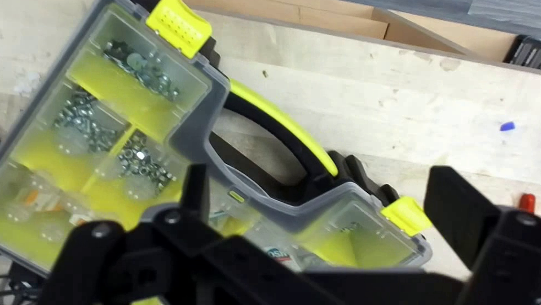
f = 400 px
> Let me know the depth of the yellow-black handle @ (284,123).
It's about 0.419 metres away.
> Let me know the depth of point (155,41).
It's about 0.334 metres away.
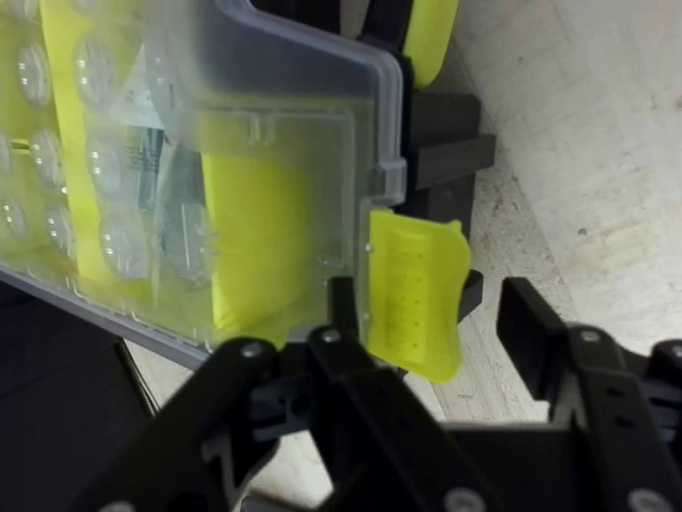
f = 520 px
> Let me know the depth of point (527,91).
It's about 0.232 metres away.
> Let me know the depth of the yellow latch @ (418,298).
It's about 0.153 metres away.
